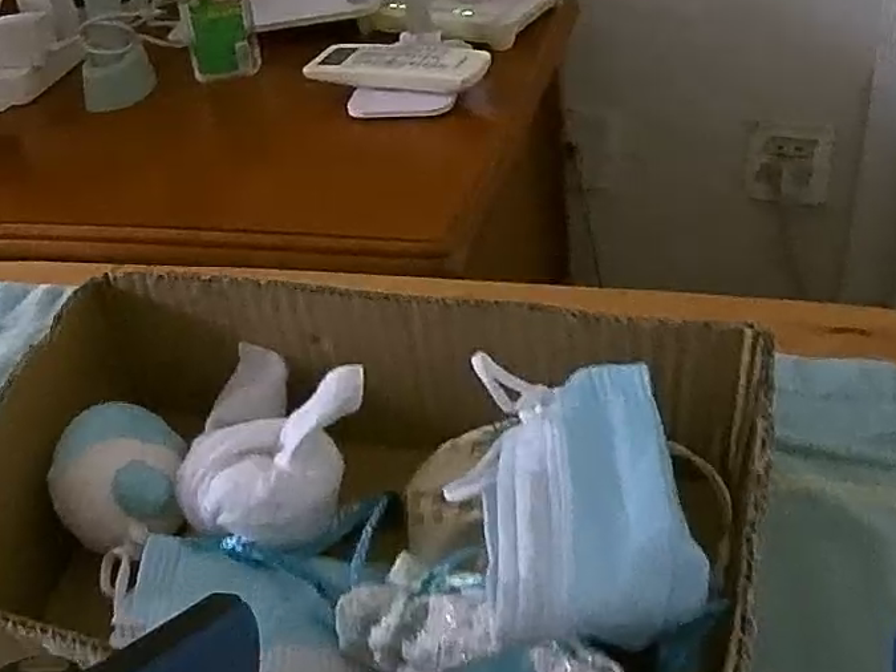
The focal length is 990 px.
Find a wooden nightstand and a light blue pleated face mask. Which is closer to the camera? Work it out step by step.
Wooden nightstand: at (211, 174), depth ~ 61.0 cm
Light blue pleated face mask: at (595, 551), depth ~ 22.2 cm
Comparison: 22.2 < 61.0
Closer: light blue pleated face mask
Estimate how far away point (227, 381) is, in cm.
32.9
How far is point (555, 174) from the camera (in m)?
0.890
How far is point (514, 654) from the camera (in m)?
0.221
